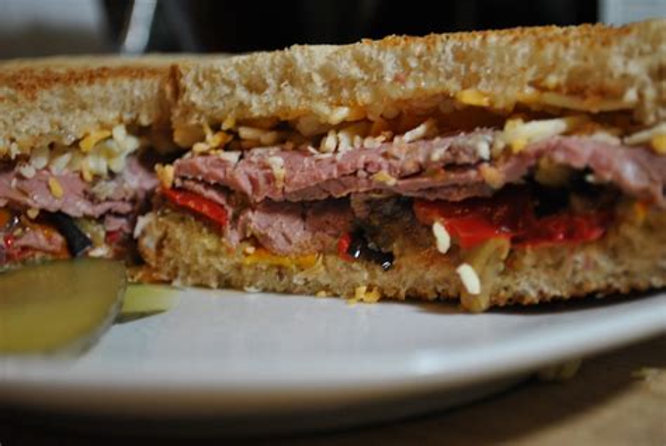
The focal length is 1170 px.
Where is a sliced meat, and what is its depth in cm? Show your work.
Position in the image: (349, 169)
Edge pixels: (177, 175), (481, 158)
Apparent size = sqrt((481 - 177)^2 + (175 - 158)^2) = 304 px
Physical size: about 6.1 cm
Depth = focal length * physical size / apparent size = 1170 * 6.1 / 304 = 23.5 cm
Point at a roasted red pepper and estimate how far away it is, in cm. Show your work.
Position in the image: (509, 220)
Edge pixels: (415, 213), (604, 228)
Apparent size = sqrt((604 - 415)^2 + (228 - 213)^2) = 190 px
Physical size: about 3.6 cm
Depth = focal length * physical size / apparent size = 1170 * 3.6 / 190 = 22.2 cm
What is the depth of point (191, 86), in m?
0.253
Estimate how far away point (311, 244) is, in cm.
24.4
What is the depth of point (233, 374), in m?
0.162
